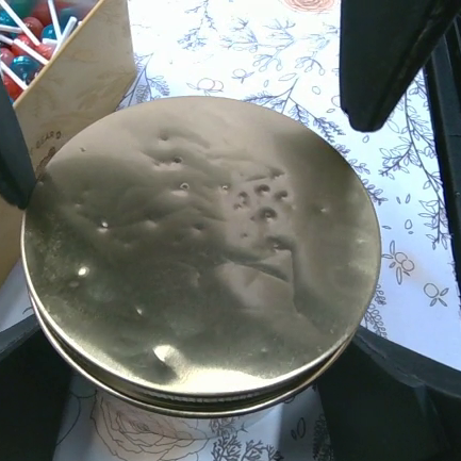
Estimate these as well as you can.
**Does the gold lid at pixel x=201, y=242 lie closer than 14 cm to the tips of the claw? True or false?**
true

